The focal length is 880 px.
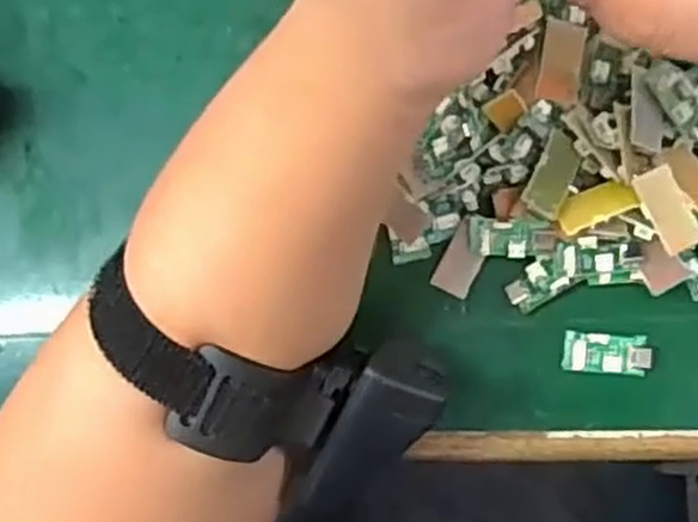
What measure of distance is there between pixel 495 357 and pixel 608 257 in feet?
0.19

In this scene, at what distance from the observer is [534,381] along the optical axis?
331mm

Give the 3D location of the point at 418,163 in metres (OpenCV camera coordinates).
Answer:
(0.027, -0.037, 0.342)

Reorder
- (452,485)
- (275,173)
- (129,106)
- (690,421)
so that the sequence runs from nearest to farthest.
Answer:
1. (275,173)
2. (690,421)
3. (129,106)
4. (452,485)

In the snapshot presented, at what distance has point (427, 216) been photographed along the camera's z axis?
1.136 ft

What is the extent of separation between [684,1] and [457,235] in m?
0.14

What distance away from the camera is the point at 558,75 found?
330mm

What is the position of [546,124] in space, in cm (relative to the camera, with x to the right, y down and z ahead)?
(7.2, -4.8, 32.2)

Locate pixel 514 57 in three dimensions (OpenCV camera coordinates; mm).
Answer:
(62, -75, 339)

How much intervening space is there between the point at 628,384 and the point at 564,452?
1.40 inches

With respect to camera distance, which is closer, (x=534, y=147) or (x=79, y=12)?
(x=534, y=147)

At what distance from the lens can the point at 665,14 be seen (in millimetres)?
216

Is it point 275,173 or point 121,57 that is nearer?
point 275,173

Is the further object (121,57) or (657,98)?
(121,57)

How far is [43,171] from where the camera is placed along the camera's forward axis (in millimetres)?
387

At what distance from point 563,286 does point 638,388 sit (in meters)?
0.05

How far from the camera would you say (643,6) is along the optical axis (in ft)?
0.71

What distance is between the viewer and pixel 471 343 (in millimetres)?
339

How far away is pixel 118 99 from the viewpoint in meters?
0.38

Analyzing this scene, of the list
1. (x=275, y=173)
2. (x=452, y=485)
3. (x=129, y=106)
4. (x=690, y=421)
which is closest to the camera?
(x=275, y=173)

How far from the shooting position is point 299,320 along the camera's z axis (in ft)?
0.87

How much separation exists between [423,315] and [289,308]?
96 mm

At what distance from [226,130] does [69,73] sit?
0.520 ft
